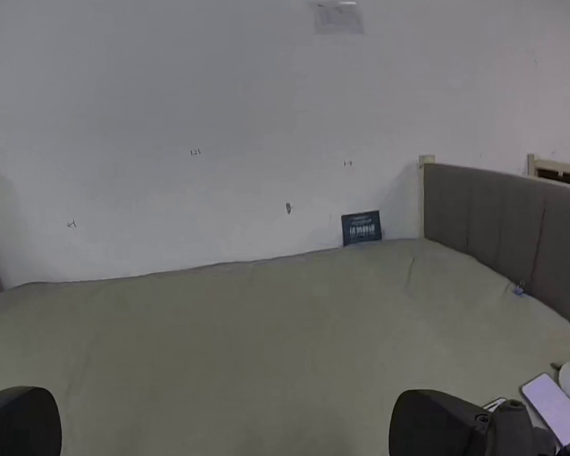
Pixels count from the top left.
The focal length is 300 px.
**Looking from the camera, how much further away is the surface at [217, 87] than the surface at [203, 333]? Answer in a sentence.**
Relative to the surface at [203, 333], the surface at [217, 87] is further back by 15.4 inches.

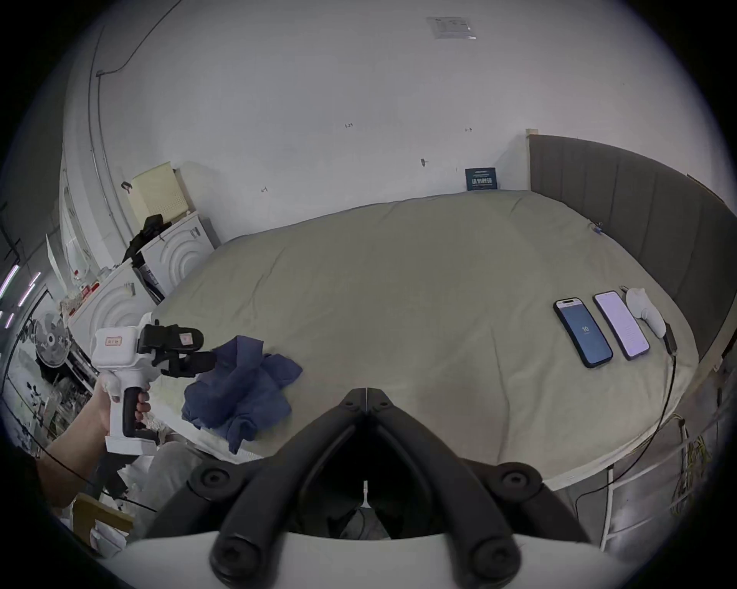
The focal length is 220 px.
**Looking from the camera, how much further away is the surface at [182, 244] than the surface at [386, 130]? Answer in a sentence.**
Relative to the surface at [386, 130], the surface at [182, 244] is further back by 7.6 inches.

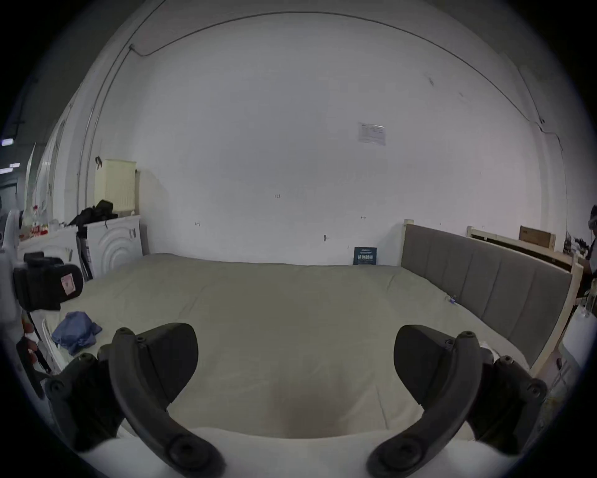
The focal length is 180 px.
**Looking from the camera, how much further away is the surface at [446, 158] than the surface at [407, 307]? Answer in a sentence.**
Relative to the surface at [407, 307], the surface at [446, 158] is further back by 18.7 inches.

